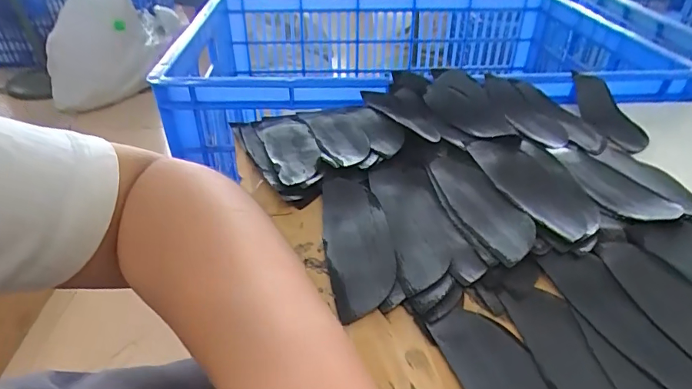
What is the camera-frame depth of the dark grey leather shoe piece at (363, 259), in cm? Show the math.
Edges: (339, 176), (368, 313)
True size across the line of sight ≈ 10.1 cm
Apparent size = √((368 − 339)² + (313 − 176)²) = 140 px
Focal length ≈ 450 px
Distance from the camera = focal length × true size / apparent size = 450 × 10.1 / 140 = 32.5 cm
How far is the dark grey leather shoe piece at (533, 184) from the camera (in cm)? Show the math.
Edges: (478, 140), (595, 232)
True size across the line of sight ≈ 12.1 cm
Apparent size = √((595 − 478)² + (232 − 140)²) = 149 px
Distance from the camera = focal length × true size / apparent size = 450 × 12.1 / 149 = 36.5 cm
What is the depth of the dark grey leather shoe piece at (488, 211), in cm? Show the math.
Edges: (433, 159), (527, 253)
True size across the line of sight ≈ 10.5 cm
Apparent size = √((527 − 433)² + (253 − 159)²) = 133 px
Distance from the camera = focal length × true size / apparent size = 450 × 10.5 / 133 = 35.5 cm
